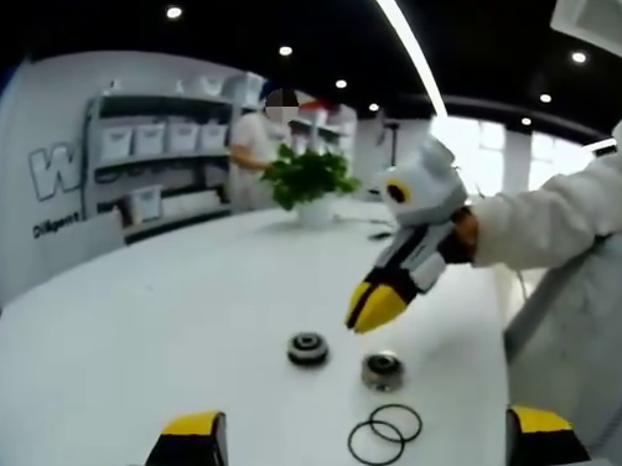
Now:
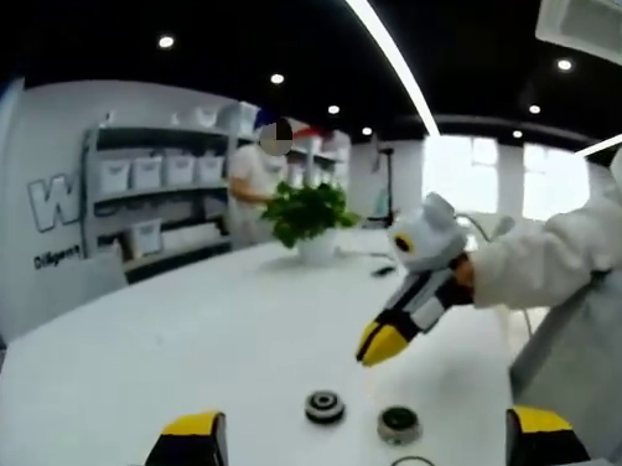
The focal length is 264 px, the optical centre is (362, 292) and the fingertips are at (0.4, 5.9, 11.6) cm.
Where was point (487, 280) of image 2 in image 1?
[492, 235]
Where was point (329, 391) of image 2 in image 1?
[313, 333]
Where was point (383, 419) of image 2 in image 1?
[367, 363]
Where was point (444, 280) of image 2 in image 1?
[445, 235]
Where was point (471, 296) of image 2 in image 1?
[470, 255]
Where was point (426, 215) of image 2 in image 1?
[425, 161]
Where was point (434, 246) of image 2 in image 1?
[433, 195]
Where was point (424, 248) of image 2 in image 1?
[422, 198]
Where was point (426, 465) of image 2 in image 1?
[411, 414]
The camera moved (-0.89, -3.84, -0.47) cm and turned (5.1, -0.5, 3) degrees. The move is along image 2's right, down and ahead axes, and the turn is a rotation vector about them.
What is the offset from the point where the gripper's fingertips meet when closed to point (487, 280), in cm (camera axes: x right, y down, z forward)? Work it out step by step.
Match in image 1: (492, 235)
Lens distortion: too large to triangulate
Estimated depth ≈ 28.4 cm
Right of the camera ≈ 14.6 cm
Down from the camera ≈ -1.3 cm
Offset = (right, down, depth) - fingertips = (14.6, -1.3, 28.4) - (0.4, 5.9, 11.6) = (14.2, -7.2, 16.8) cm
Between the fingers? no
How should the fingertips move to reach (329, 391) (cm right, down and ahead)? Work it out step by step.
Match in image 1: (313, 333)
Lens distortion: too large to triangulate
Estimated depth ≈ 27.8 cm
Right of the camera ≈ -3.7 cm
Down from the camera ≈ 11.1 cm
Offset = (right, down, depth) - fingertips = (-3.7, 11.1, 27.8) - (0.4, 5.9, 11.6) = (-4.1, 5.2, 16.2) cm
Between the fingers? no
